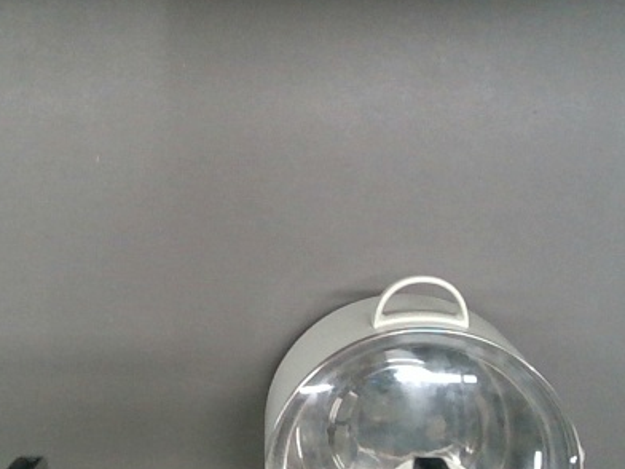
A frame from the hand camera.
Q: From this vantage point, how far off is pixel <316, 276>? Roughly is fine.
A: Approx. 58 cm
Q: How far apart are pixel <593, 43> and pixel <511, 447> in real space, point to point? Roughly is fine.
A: Approx. 36 cm
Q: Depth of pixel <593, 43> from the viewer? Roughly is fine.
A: Approx. 58 cm
